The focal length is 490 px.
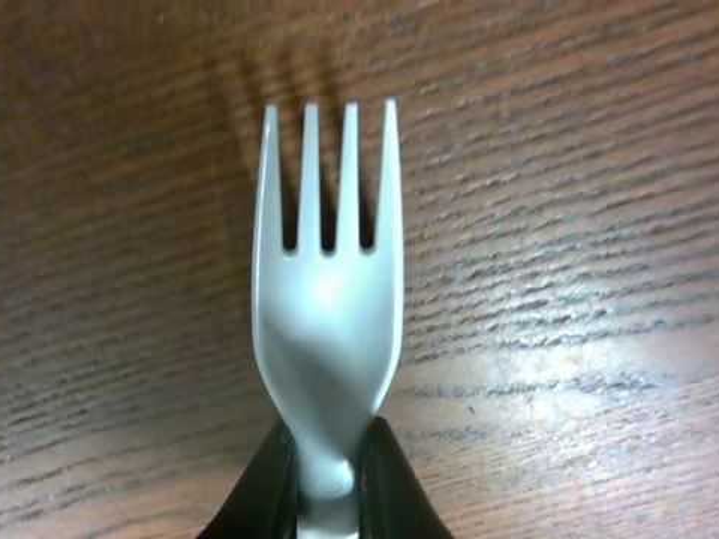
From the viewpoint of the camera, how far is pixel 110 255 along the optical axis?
7.9 centimetres

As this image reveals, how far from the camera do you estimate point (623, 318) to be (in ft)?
0.316

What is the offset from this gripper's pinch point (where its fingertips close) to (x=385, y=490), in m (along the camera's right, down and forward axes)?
(0.013, -0.004, -0.028)

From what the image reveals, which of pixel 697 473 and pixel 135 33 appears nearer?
pixel 135 33

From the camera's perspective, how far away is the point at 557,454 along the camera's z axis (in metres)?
0.106

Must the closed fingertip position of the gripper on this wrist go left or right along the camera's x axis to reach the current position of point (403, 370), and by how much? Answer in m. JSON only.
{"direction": "right", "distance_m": 0.017}

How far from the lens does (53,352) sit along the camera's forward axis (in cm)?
8.4

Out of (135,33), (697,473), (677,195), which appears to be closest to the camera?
(135,33)

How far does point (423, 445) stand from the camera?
10.1 cm

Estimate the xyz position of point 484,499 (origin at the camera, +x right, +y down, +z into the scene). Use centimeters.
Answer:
(2.7, 5.0, 10.8)

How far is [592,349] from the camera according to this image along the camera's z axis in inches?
3.85

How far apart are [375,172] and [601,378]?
0.062 meters

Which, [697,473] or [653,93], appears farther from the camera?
[697,473]

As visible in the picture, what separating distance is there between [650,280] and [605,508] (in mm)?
55

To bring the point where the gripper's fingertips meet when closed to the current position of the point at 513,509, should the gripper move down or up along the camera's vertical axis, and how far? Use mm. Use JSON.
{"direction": "down", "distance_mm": 18}

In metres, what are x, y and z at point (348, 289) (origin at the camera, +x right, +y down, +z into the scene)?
(-0.002, 0.003, 0.082)

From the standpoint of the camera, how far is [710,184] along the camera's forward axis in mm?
89

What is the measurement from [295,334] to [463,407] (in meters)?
0.039

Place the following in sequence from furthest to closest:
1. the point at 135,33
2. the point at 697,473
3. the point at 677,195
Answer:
1. the point at 697,473
2. the point at 677,195
3. the point at 135,33

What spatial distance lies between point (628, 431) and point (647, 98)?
67 mm

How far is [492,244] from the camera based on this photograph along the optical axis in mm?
87

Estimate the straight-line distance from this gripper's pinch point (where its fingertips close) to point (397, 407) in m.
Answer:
0.018

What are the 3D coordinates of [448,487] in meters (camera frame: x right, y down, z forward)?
(0.019, 0.047, 0.106)

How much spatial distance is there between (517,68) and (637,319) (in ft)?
0.174

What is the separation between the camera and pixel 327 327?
8.3 centimetres

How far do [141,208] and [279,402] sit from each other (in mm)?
41
